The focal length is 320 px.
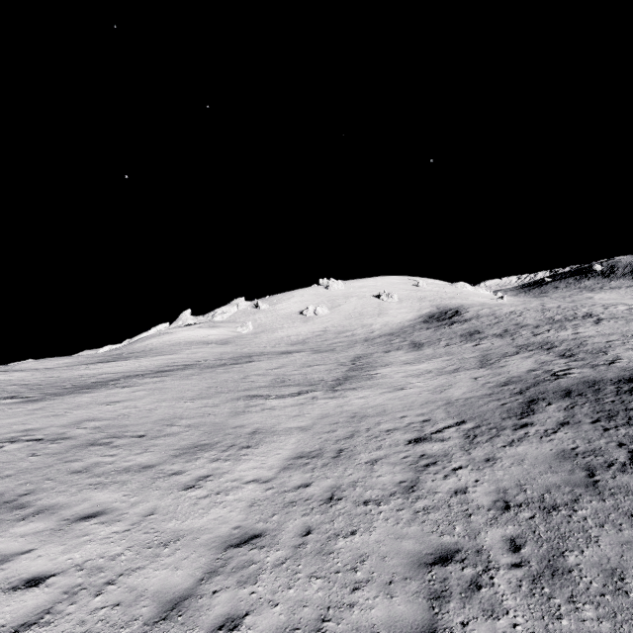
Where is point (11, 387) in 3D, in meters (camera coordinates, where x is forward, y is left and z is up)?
(25.47, 24.55, -5.69)

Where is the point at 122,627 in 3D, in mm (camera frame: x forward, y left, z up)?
(5109, 3137, -5022)

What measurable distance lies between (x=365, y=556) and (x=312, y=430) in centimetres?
722

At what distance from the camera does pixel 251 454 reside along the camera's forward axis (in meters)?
11.3

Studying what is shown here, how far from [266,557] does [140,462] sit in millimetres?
6687

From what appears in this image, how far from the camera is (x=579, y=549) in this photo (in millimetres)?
5727

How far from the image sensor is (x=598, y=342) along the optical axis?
22.9 meters

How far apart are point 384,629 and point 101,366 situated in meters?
41.2

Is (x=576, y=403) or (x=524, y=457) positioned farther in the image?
(x=576, y=403)

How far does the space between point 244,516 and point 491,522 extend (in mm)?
5632

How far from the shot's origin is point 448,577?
18.0 ft

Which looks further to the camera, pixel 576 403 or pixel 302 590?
pixel 576 403

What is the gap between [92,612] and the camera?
5.39m

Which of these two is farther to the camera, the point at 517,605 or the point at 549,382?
the point at 549,382

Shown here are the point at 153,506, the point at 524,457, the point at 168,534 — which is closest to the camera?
the point at 168,534

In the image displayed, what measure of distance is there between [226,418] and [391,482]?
9.01m

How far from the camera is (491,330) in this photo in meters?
37.5

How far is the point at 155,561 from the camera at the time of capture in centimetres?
648

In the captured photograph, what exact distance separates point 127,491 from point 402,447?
859 centimetres

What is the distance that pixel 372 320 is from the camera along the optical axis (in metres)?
76.0

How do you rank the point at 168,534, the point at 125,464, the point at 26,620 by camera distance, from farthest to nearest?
1. the point at 125,464
2. the point at 168,534
3. the point at 26,620

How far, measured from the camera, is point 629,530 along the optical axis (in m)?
5.97

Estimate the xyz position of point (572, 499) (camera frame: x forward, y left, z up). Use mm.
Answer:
(7078, -5718, -4103)
